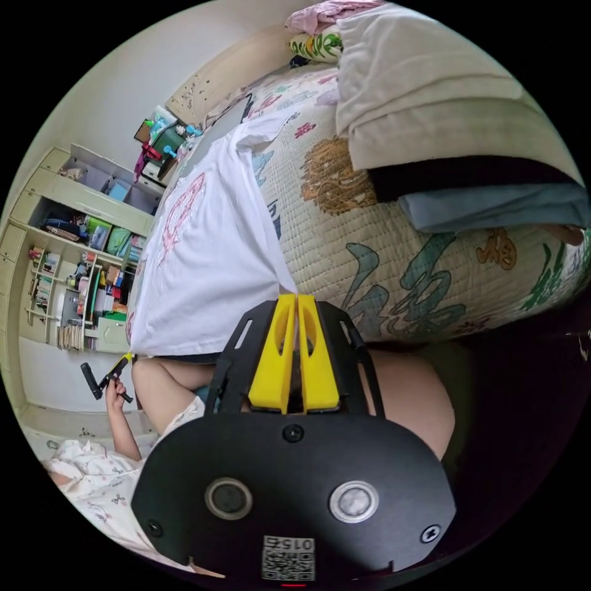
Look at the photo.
<question>Say which is more distant from the camera: the spot at pixel 350,307 or the spot at pixel 213,320.</question>
<answer>the spot at pixel 213,320</answer>
<question>I'd like the distance from the camera to the spot at pixel 156,266. Roughly is fine.</question>
<answer>about 63 cm</answer>
<question>distance from camera to the spot at pixel 311,202? Roughly is fine.</question>
<answer>about 28 cm</answer>
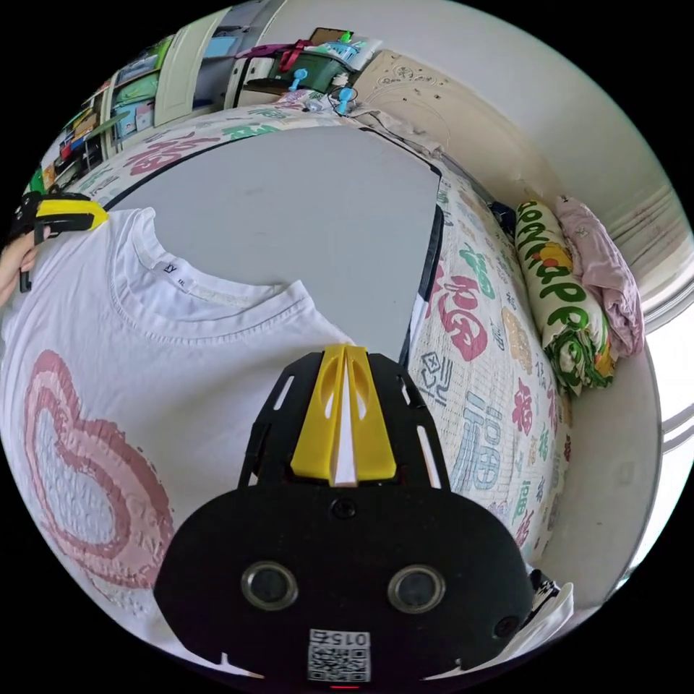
<question>Say which is more distant from the camera: the spot at pixel 270,241 or the spot at pixel 174,303.</question>
<answer>the spot at pixel 270,241</answer>
<question>I'd like the distance from the camera to the spot at pixel 478,455. Roughly is fine.</question>
<answer>about 36 cm</answer>
<question>distance from camera to the spot at pixel 295,282? Roughly is fine.</question>
<answer>about 27 cm</answer>
